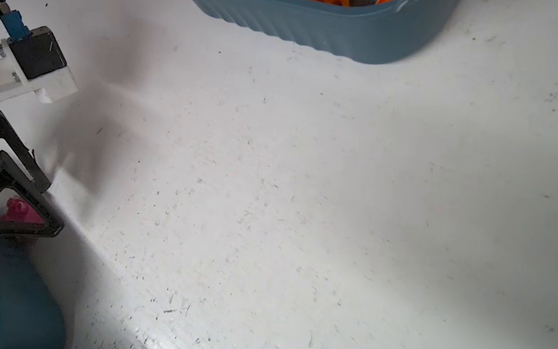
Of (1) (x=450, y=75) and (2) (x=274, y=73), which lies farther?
(2) (x=274, y=73)

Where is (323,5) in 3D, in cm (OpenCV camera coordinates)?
(2.4, -8.8, 20.6)

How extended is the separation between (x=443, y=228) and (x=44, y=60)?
297 mm

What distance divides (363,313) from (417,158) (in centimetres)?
9.4

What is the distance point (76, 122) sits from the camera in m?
0.36

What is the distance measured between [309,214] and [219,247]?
0.07 meters

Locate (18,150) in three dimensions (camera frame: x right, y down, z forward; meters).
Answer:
(-0.239, -0.020, 0.314)

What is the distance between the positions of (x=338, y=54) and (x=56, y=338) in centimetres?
29.7

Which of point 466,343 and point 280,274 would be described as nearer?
point 466,343

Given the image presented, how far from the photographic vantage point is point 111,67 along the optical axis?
1.201ft

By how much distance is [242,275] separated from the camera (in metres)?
0.24

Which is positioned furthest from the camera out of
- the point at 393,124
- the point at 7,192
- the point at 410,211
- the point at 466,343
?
the point at 7,192

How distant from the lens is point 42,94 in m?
0.27

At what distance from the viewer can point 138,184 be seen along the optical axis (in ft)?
1.00

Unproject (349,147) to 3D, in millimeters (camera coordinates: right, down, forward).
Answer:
(47, -16, 245)

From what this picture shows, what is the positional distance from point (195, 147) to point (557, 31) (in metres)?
0.25

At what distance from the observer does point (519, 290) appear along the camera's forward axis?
188 millimetres

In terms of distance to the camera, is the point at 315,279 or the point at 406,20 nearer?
the point at 406,20

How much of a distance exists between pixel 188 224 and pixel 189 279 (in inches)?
1.56

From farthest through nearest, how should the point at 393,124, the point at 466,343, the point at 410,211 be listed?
the point at 393,124, the point at 410,211, the point at 466,343

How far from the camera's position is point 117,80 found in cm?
35.6

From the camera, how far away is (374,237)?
0.724 ft

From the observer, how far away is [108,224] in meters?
0.30
